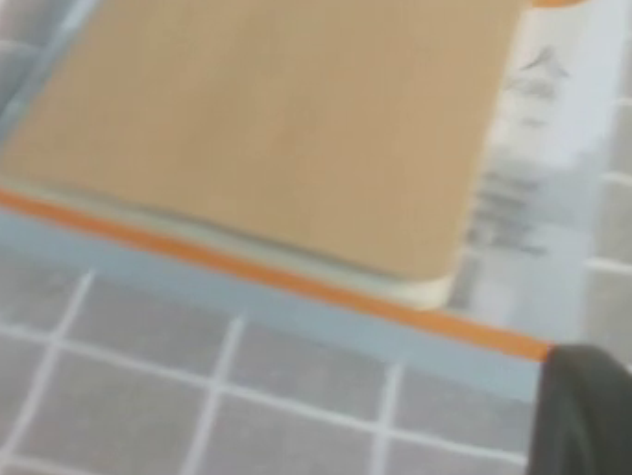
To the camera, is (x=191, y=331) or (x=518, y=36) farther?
(x=518, y=36)

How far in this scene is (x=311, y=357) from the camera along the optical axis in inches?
12.68

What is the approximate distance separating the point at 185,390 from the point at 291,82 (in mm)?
107

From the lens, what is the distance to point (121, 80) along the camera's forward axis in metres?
0.352

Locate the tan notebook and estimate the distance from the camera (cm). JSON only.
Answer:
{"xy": [298, 50], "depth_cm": 36.5}

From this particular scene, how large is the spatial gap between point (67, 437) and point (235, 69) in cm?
13.1

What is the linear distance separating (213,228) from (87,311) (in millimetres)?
45

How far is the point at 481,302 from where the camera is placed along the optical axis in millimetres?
323

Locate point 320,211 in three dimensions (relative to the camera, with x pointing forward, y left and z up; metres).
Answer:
(0.322, -0.001, 0.007)

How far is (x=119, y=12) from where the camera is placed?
14.73 inches

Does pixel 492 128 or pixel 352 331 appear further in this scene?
pixel 492 128

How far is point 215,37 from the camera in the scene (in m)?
0.367

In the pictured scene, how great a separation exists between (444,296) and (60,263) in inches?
4.48

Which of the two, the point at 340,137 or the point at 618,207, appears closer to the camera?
the point at 340,137

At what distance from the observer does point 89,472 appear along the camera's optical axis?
0.290m

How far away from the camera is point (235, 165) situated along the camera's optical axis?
0.330m

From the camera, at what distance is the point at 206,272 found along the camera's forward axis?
0.318 metres

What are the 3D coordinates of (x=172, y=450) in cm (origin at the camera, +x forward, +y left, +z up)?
(29.7, 3.8, -5.7)
